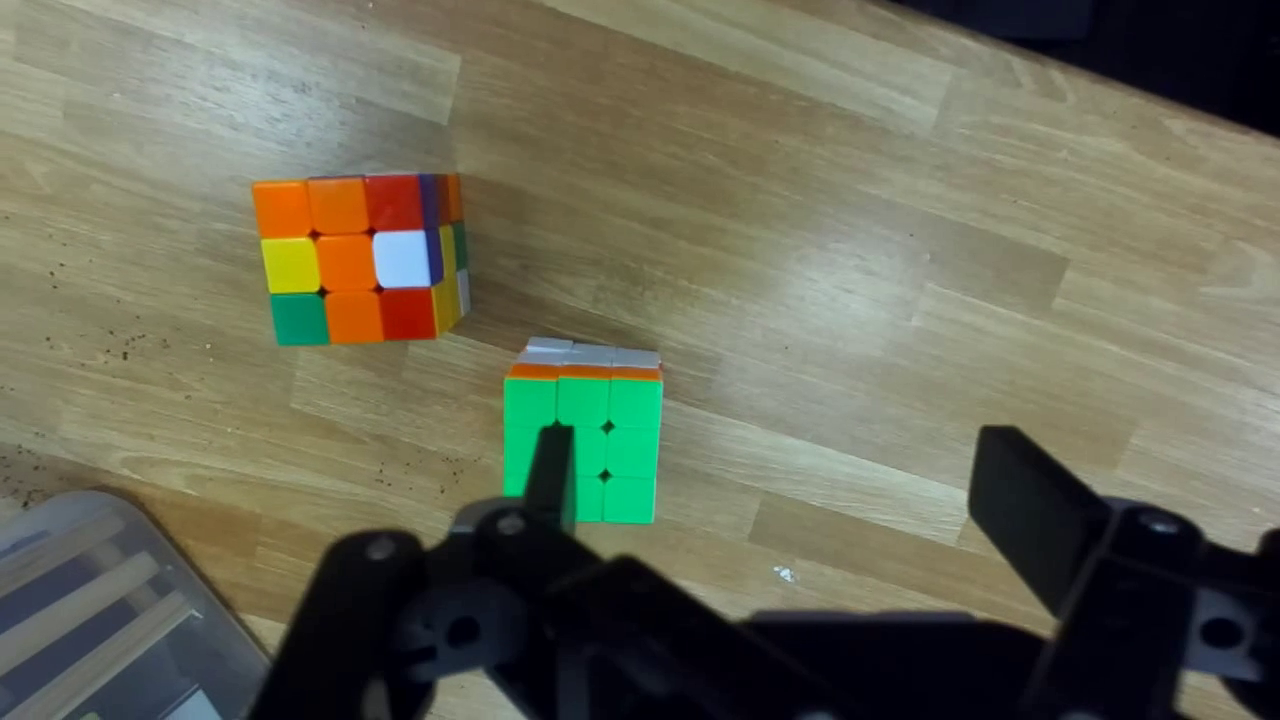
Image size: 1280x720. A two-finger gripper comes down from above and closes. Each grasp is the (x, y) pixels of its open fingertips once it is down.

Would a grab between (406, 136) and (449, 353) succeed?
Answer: Yes

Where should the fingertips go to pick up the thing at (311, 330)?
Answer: [[346, 125], [398, 364]]

